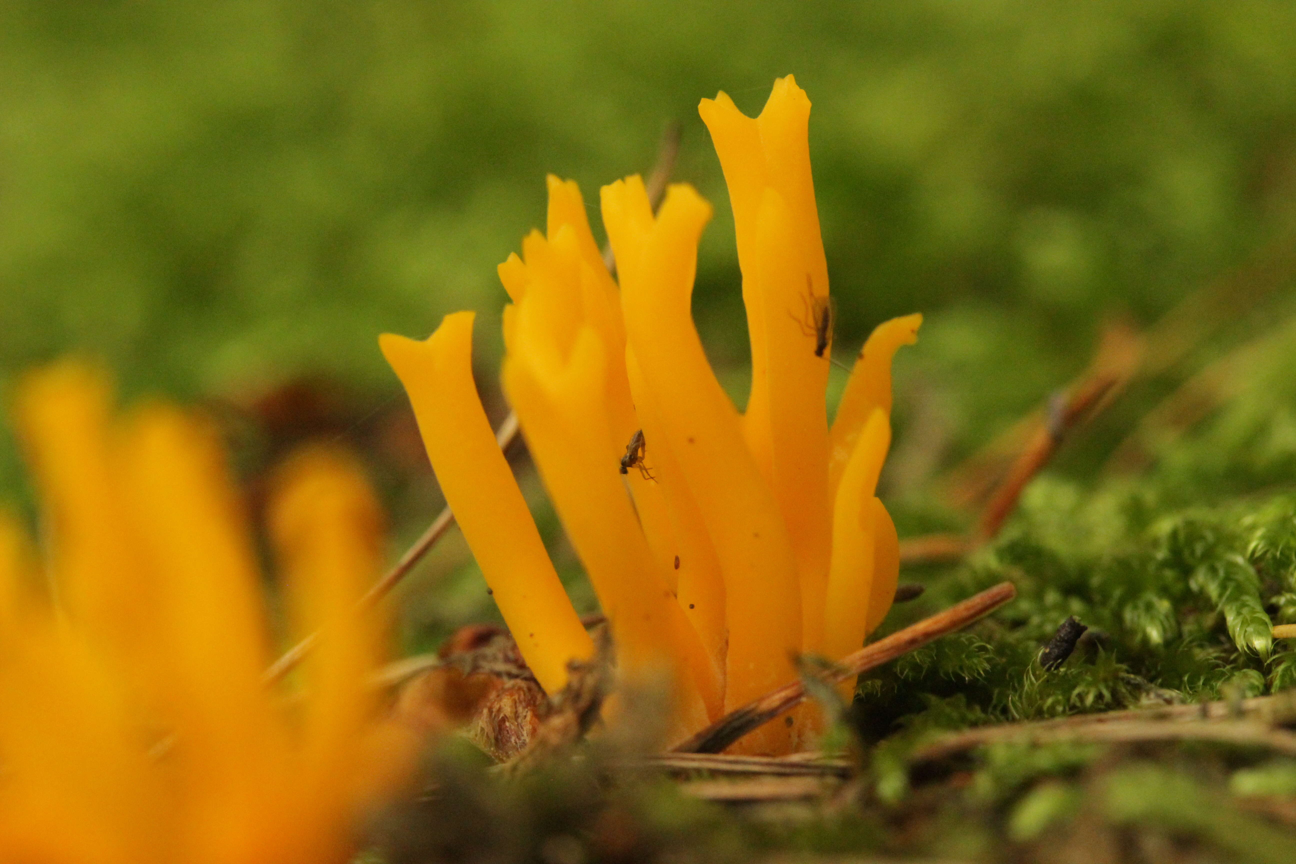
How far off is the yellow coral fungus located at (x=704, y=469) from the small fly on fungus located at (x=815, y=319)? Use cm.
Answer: 1.0 cm
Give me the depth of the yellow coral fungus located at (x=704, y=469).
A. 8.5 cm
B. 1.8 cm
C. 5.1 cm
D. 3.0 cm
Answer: A.
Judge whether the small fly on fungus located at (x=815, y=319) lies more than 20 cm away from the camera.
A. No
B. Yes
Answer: A.
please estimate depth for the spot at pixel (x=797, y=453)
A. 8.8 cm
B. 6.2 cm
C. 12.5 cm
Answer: A.
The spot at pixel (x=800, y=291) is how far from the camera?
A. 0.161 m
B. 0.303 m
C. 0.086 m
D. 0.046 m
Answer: C.
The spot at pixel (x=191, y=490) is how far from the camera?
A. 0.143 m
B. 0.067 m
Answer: B.
